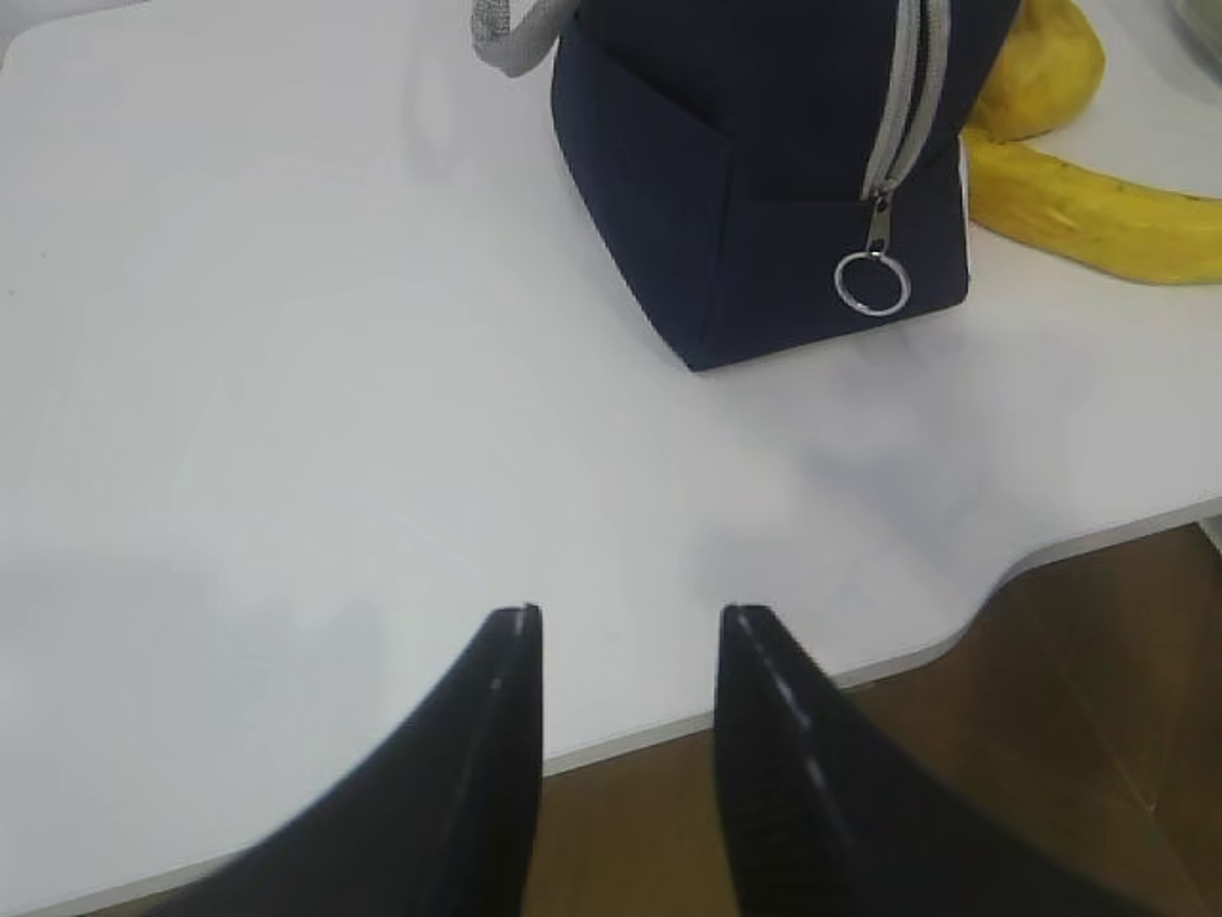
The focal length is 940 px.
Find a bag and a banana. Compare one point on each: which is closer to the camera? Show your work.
Bag: pixel (760, 148), depth ≈ 33.8 cm
Banana: pixel (1142, 234), depth ≈ 43.1 cm
Depths: 33.8 < 43.1
Closer to the camera: bag
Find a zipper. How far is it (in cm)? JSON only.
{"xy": [898, 151], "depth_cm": 34.5}
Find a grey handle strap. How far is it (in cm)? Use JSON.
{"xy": [520, 48], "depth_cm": 37.9}
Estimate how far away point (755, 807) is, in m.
0.095
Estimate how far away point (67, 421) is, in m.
0.450
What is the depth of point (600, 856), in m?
0.889
